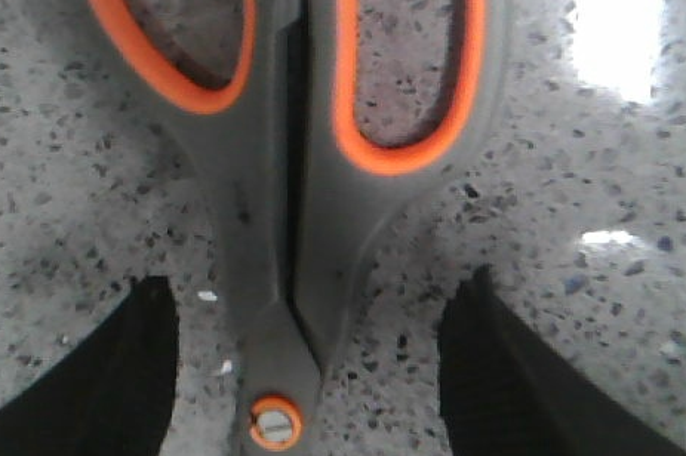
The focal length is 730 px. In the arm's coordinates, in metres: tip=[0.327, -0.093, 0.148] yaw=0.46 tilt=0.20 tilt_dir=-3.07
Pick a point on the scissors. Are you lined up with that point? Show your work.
Scissors: pixel (294, 250)
Spot straight below the gripper: (329, 275)
Offset right in the image ≈ -0.007 m
Offset up in the image ≈ 0.004 m
Image right, in the arm's axes = (cos(yaw), sin(yaw)) = (cos(0.46), sin(0.46)) = (0.896, 0.444)
Image up, in the arm's axes = (-sin(yaw), cos(yaw)) = (-0.444, 0.896)
Move = offset right × image right + offset up × image up = -0.007 × (0.896, 0.444) + 0.004 × (-0.444, 0.896) = (-0.008, 0.000) m
New position = tip + move = (0.327, -0.093) + (-0.008, 0.000) = (0.319, -0.093) m
Length of the move = √((-0.008)² + 0.000²) = 0.008 m
Lined up (within 0.02 m)? 0.008 < 0.02, so yes
